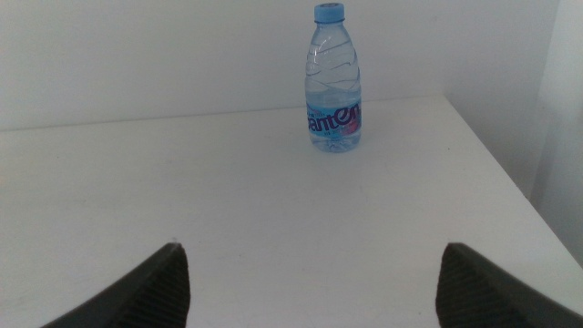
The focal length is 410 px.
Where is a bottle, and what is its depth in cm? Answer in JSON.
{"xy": [332, 72], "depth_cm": 44.6}
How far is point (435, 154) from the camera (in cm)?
47.9
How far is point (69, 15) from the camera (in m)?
0.565
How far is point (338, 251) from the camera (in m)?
0.353
